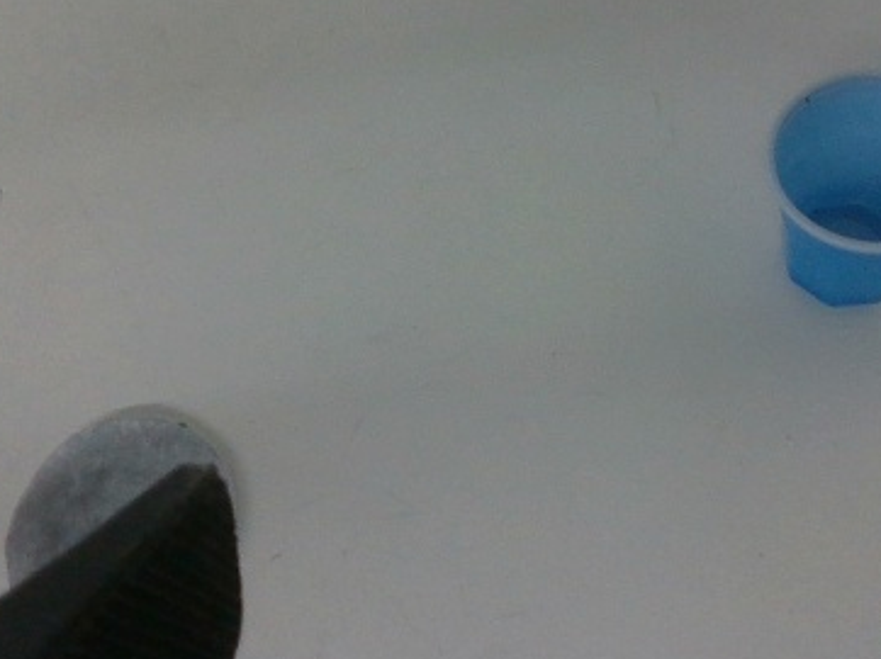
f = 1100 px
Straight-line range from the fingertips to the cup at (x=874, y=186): 343 millimeters.
